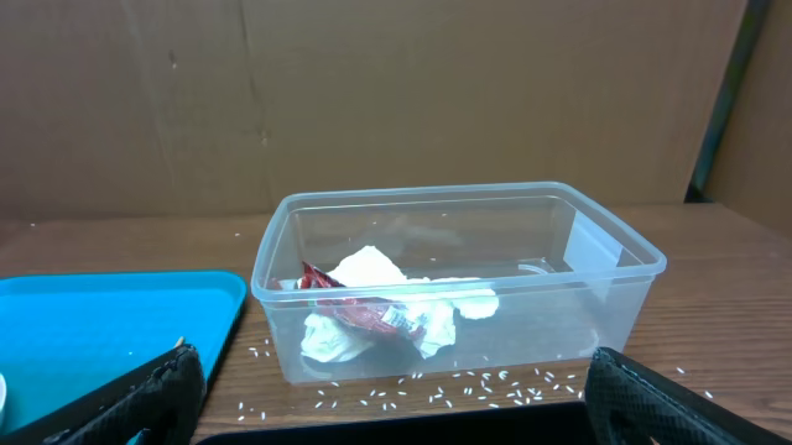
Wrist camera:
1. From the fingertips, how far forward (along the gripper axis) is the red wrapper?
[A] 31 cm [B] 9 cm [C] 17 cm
C
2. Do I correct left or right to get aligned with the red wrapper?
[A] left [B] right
A
